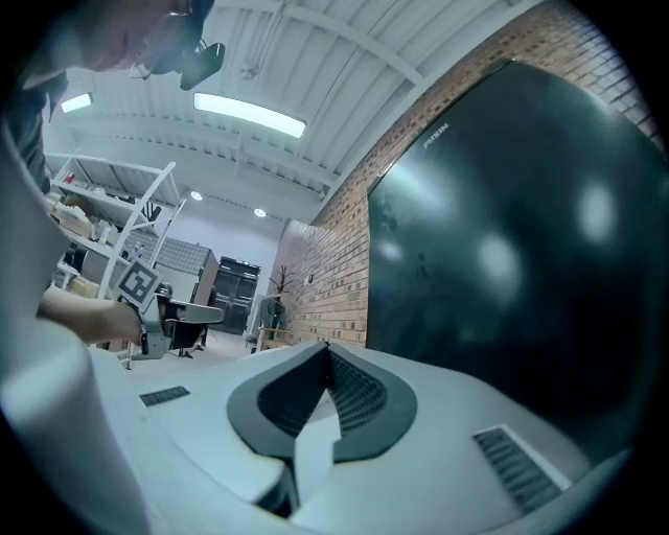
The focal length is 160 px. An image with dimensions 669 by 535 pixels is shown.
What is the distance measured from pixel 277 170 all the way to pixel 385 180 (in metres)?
2.333

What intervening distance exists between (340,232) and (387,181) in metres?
1.109

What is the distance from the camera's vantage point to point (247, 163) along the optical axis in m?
1.915

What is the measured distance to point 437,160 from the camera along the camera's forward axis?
6.86 inches

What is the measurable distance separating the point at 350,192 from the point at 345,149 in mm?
806

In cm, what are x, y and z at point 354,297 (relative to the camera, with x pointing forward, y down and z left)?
(94.4, 18.9, -12.4)

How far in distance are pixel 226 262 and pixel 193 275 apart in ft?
12.160

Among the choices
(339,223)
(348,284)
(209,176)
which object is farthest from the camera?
(209,176)

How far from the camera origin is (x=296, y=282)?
223.8 centimetres

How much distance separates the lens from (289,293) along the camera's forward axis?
2485 mm

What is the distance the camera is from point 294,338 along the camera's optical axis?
1.706m

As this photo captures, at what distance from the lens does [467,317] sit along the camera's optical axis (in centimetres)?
11.2

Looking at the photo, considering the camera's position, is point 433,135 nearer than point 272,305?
Yes

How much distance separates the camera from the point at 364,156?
1365 millimetres

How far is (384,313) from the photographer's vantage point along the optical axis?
0.217 metres

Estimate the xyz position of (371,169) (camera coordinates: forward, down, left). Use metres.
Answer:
(1.175, -0.799, -0.307)

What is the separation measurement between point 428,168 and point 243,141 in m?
2.202

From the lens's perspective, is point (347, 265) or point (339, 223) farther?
point (339, 223)

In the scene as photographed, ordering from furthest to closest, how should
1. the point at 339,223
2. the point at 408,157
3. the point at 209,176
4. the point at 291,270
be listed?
the point at 291,270 > the point at 209,176 > the point at 339,223 > the point at 408,157

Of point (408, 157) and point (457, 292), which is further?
point (408, 157)

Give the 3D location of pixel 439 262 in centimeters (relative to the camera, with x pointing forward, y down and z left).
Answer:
(15.3, -0.4, -11.4)

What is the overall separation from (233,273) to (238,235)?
1.437 meters

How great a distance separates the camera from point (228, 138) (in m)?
1.415
